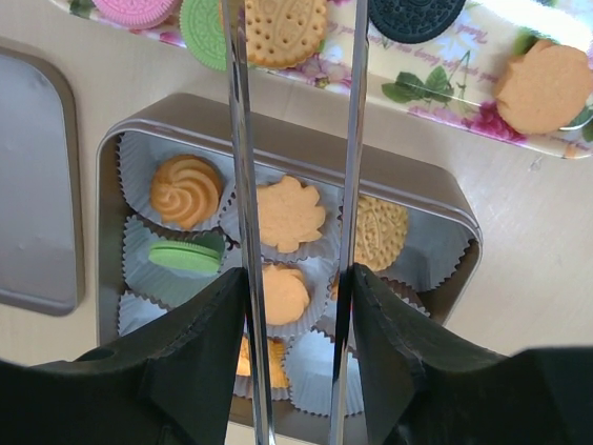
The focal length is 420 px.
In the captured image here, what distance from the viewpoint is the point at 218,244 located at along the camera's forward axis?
0.246 m

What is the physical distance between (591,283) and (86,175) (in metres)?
0.321

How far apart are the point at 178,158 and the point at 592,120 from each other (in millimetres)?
218

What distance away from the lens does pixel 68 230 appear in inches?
11.05

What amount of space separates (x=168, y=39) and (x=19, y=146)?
0.414 feet

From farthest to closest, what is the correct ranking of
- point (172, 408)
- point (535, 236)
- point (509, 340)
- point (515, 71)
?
point (509, 340) → point (535, 236) → point (515, 71) → point (172, 408)

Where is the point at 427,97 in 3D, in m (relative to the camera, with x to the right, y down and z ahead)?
(0.066, -0.063, 0.206)

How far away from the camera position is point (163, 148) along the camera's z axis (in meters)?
0.238

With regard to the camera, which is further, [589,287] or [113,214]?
[589,287]

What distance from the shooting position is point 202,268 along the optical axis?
25.3cm

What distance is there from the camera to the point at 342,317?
134mm

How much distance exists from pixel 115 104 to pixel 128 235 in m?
0.075

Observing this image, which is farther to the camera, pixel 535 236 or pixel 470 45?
pixel 535 236

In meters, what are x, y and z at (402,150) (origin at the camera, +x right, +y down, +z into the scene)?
(0.058, -0.039, 0.227)

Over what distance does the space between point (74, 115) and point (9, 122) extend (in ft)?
0.135

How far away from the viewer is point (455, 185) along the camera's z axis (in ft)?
0.713

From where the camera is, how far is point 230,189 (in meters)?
0.236

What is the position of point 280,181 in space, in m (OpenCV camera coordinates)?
(-0.009, -0.023, 0.235)

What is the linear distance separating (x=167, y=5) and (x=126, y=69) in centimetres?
5.1

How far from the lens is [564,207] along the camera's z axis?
229 millimetres

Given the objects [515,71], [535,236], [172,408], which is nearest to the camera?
[172,408]

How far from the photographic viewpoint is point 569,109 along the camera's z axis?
18.6 cm

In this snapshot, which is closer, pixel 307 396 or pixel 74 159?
pixel 74 159
